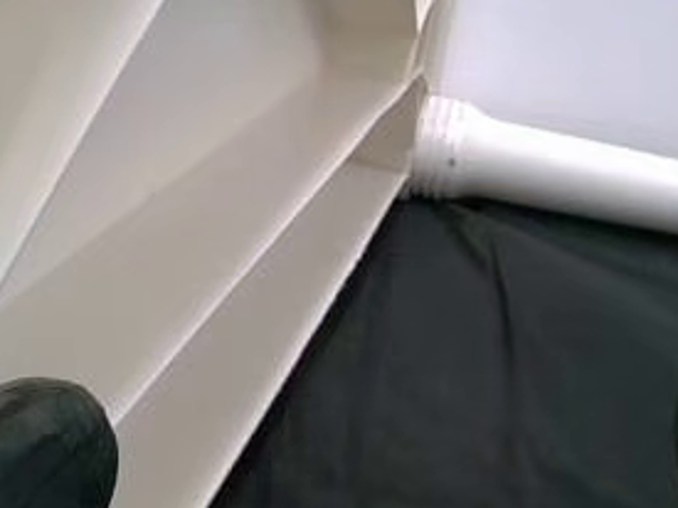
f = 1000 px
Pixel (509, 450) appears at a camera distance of 33.6 cm.
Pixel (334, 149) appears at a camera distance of 33.6 cm.
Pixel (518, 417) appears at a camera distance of 35.3 cm.
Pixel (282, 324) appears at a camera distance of 31.2 cm.
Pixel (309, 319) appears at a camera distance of 32.1 cm.
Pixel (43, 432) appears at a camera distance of 8.4 cm.
